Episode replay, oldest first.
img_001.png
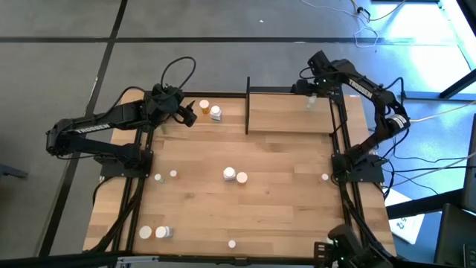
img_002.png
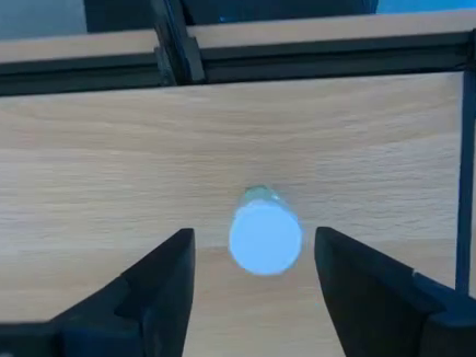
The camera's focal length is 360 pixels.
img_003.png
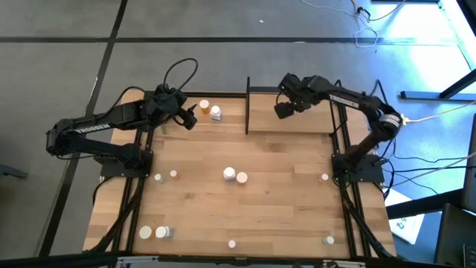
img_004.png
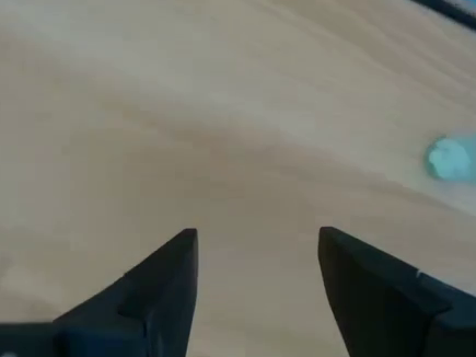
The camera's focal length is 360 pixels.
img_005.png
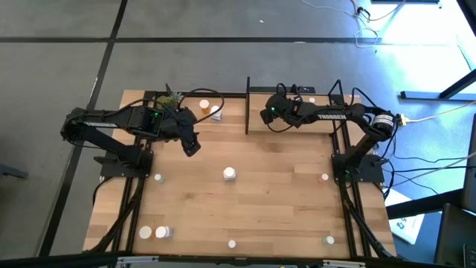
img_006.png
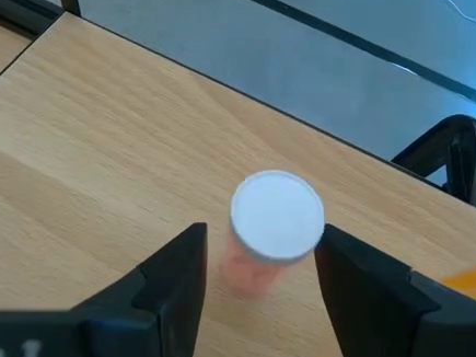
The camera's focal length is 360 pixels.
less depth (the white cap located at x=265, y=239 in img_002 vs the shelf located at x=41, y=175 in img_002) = the white cap
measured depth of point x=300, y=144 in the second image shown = 180 millimetres
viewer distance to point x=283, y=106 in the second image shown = 179 millimetres
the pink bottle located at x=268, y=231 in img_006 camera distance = 93 millimetres
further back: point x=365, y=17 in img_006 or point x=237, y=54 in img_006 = point x=365, y=17 in img_006
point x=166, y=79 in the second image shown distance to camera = 200 millimetres
